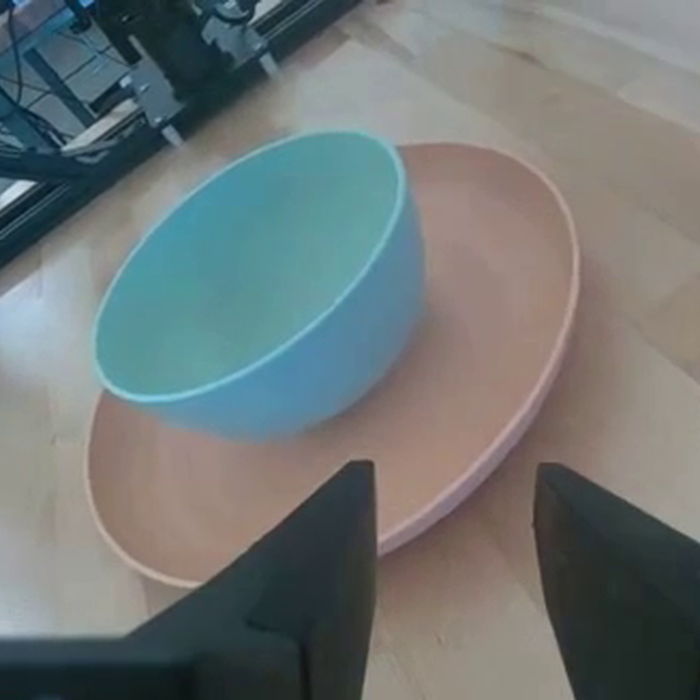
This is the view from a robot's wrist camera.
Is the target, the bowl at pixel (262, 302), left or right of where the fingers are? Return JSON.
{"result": "left"}
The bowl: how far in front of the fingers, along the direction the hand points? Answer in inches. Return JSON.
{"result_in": 9.5}
